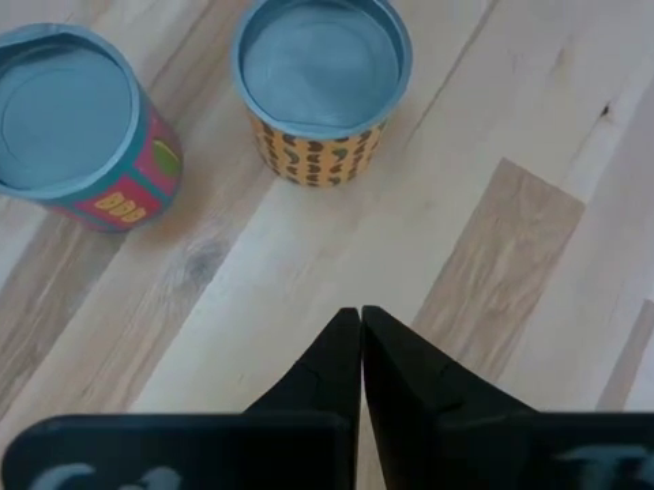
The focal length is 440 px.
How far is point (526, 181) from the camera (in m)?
0.212
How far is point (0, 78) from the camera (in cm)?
15.6
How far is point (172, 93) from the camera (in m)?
0.212
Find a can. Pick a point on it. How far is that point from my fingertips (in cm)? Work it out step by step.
Where the fingertips would meet: at (359, 326), depth: about 11.0 cm
Can: at (64, 142), depth: about 15.6 cm
Ahead = object depth - fingertip depth = 15.6 - 11.0 = 4.6 cm
Right of the fingertips: about -10.0 cm
Down from the fingertips: about -5.7 cm
Straight-line distance = sqrt(ahead^2 + right^2 + down^2) = sqrt(4.6^2 + (-10.0)^2 + (-5.7)^2) = 12.4 cm
